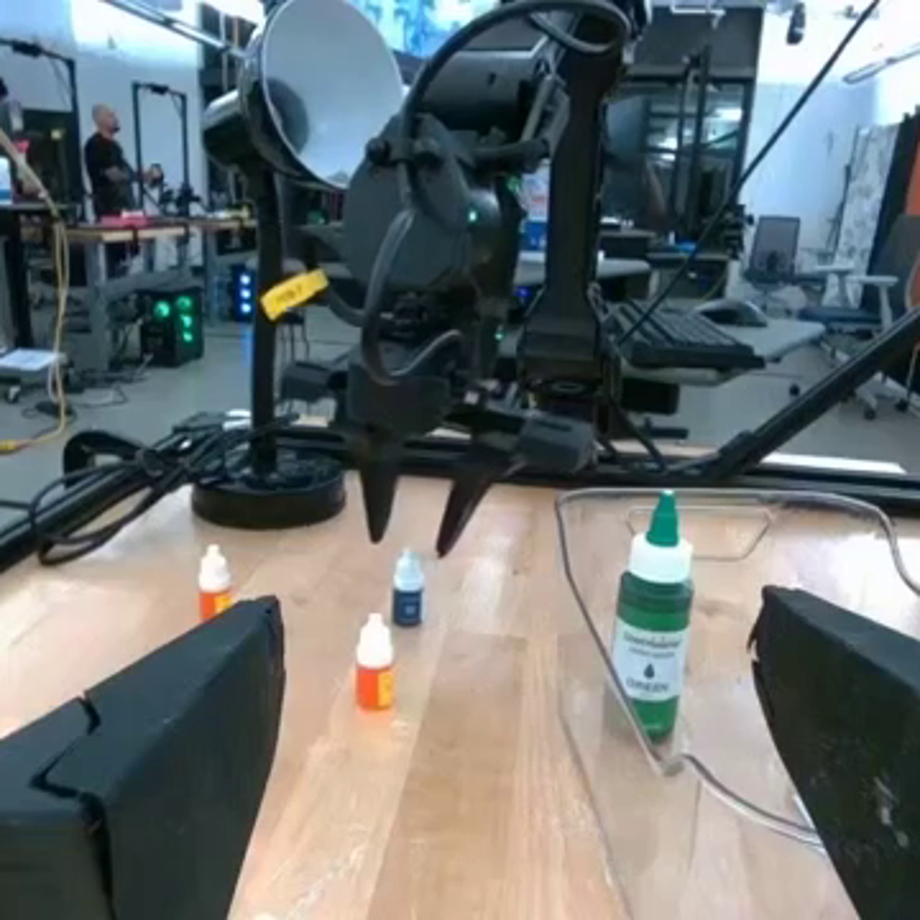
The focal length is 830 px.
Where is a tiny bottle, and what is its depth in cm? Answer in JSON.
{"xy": [374, 652], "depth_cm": 42.9}
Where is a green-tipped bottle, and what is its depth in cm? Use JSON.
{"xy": [652, 591], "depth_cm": 38.7}
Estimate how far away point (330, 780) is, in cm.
37.2
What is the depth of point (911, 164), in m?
4.24
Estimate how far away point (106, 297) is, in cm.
438.5
